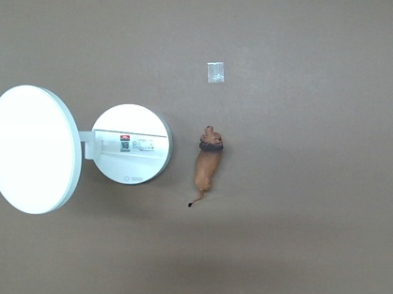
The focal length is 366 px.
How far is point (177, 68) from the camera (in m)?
0.551
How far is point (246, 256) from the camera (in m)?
0.577
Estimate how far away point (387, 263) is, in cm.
57.3
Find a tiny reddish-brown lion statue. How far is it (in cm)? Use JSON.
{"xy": [209, 160], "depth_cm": 50.7}
